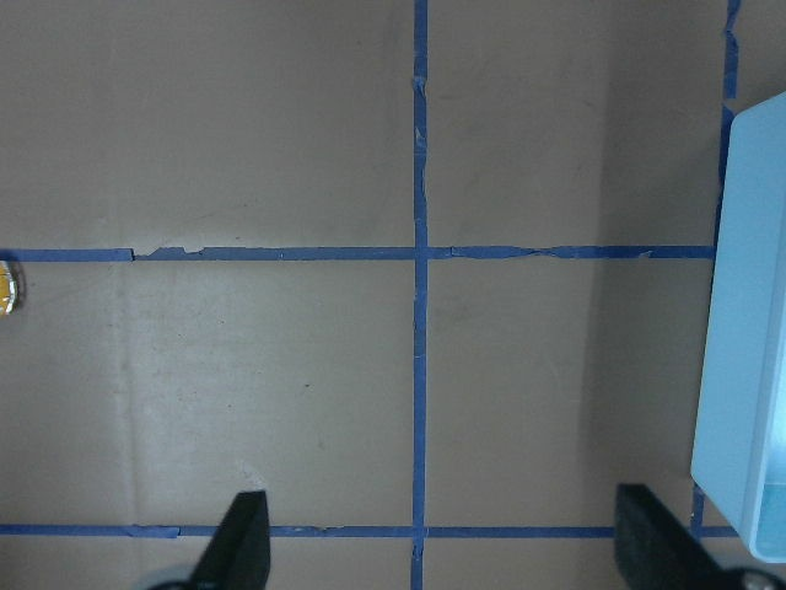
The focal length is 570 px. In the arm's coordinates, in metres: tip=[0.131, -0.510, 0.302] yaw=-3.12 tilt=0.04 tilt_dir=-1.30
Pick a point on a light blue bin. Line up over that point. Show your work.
Light blue bin: at (741, 424)
Spot straight below the gripper: (415, 339)
Gap right in the image ≈ 0.226 m
Gap up in the image ≈ -0.055 m
Image right, in the arm's axes = (cos(yaw), sin(yaw)) = (cos(-3.12), sin(-3.12)) = (-1.000, -0.022)
Image up, in the arm's axes = (-sin(yaw), cos(yaw)) = (0.022, -1.000)
Move = gap right × image right + gap up × image up = 0.226 × (-1.000, -0.022) + (-0.055) × (0.022, -1.000) = (-0.227, 0.050) m
Goal = tip + move = (0.131, -0.510) + (-0.227, 0.050) = (-0.096, -0.460) m
Length of the move = √((-0.227)² + 0.050²) = 0.232 m
Lined up already (within 0.02 m)? 0.232 ≥ 0.02, so no
